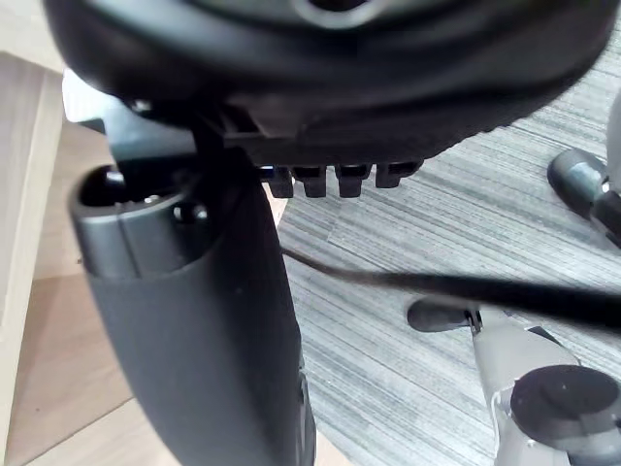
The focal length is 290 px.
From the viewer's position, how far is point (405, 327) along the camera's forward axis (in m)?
0.577

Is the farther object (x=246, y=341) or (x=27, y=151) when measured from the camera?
(x=27, y=151)

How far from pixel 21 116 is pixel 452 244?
57.8 centimetres

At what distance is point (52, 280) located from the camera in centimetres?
57.7

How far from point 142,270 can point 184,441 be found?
0.047 m

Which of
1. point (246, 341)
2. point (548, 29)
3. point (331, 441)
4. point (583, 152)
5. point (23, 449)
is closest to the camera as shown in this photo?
point (548, 29)

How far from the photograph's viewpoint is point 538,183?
489 mm

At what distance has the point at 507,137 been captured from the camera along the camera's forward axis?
496mm

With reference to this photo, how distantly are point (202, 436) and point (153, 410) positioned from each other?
0.53 inches

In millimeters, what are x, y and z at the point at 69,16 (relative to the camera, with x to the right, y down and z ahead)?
(-33, -29, 38)

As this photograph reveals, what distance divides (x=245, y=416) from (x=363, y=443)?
0.693m

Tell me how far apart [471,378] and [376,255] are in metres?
0.285

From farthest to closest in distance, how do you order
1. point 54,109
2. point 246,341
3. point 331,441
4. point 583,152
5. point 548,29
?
point 331,441 → point 583,152 → point 54,109 → point 246,341 → point 548,29

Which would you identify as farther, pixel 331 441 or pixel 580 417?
pixel 331 441

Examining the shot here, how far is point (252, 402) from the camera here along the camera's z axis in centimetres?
7.3

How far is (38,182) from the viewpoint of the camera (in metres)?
0.217

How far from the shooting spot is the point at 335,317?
0.621 meters

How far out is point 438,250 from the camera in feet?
1.793

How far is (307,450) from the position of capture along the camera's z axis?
10.6 cm

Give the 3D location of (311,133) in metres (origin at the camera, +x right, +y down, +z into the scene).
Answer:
(-0.001, -0.022, 0.062)

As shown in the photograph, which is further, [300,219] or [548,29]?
[300,219]

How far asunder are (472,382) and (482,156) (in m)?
0.416

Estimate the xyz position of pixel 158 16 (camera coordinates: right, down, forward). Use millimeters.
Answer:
(-21, -29, 39)
